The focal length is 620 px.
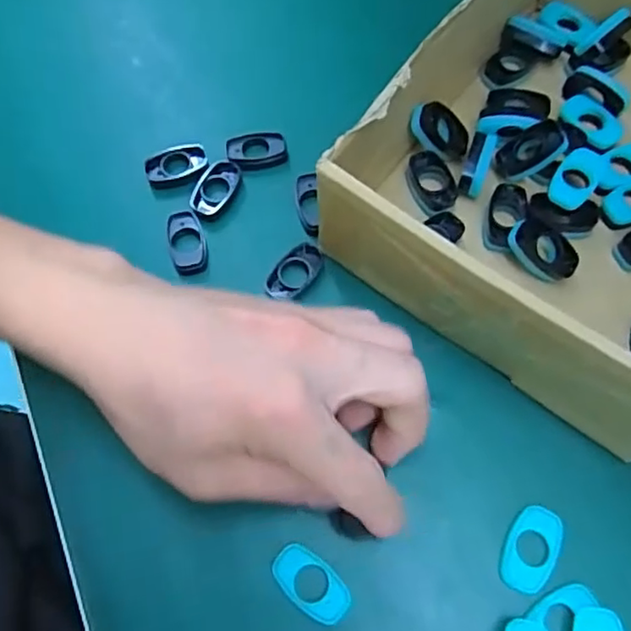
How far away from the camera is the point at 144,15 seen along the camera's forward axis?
2.062ft

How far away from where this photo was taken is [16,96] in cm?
74.6

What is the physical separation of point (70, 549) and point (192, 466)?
0.086 metres

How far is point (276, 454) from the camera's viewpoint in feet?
0.669

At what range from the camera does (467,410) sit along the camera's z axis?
0.893 feet

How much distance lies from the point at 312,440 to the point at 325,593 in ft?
0.248

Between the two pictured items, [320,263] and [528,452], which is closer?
[528,452]

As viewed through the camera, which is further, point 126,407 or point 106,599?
point 106,599

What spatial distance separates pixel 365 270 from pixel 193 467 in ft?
0.394

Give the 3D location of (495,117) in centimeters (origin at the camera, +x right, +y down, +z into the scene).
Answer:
(8.9, -9.8, 30.4)

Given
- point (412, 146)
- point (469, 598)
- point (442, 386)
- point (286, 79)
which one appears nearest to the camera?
point (469, 598)

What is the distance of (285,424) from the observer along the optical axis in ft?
0.649

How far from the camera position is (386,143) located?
29.8 cm

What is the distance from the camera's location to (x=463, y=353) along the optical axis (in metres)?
0.278

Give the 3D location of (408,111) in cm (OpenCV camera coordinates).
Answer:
(4.4, -9.6, 29.1)

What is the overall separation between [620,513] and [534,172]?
160mm

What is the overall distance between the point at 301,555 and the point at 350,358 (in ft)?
0.290

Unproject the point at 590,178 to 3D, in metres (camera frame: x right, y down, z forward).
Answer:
(0.129, -0.064, 0.288)

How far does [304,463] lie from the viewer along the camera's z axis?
0.208 metres

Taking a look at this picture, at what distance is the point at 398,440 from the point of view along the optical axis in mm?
238

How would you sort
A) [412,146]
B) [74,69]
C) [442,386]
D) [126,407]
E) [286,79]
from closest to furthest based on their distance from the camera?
[126,407], [442,386], [412,146], [286,79], [74,69]

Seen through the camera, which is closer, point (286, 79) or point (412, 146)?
point (412, 146)

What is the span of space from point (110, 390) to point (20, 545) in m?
0.172
